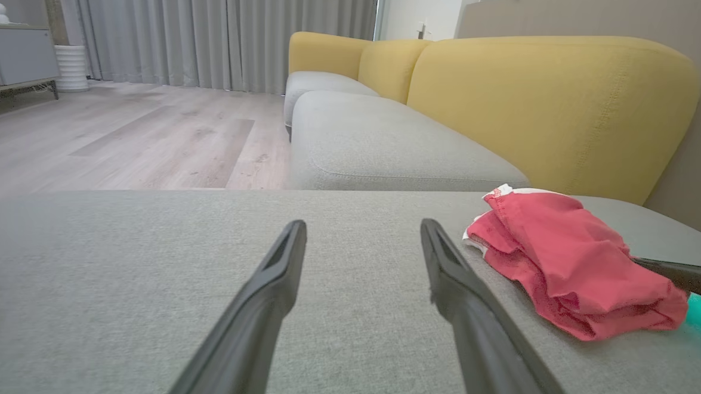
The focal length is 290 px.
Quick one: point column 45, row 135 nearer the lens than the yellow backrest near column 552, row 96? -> no
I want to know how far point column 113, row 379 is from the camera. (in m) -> 0.150 meters
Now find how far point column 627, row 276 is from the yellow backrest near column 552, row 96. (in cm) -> 65.6 centimeters
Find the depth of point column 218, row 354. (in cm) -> 5.8 centimeters
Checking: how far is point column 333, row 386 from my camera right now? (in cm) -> 15.8 centimeters
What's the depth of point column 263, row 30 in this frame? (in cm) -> 315.3 centimeters
